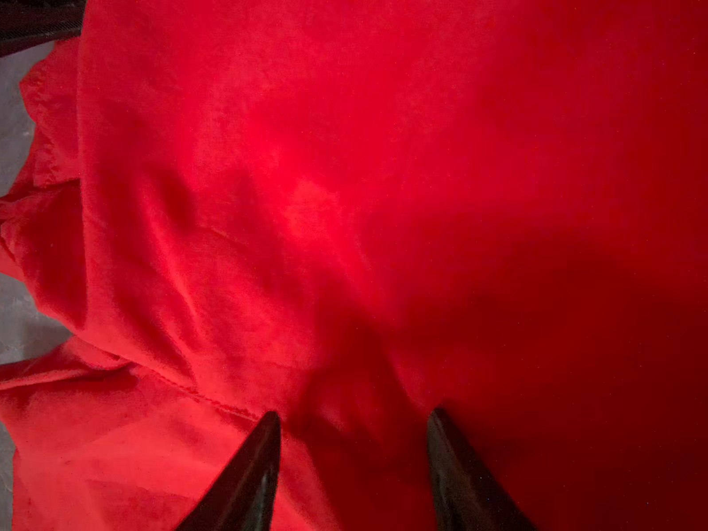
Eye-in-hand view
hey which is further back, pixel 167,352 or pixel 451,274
Pixel 167,352.

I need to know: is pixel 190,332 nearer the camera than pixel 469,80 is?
Nope.

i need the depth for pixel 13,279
10.3 inches.

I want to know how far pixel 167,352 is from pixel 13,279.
10.7 inches.

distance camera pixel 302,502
4.0 inches.

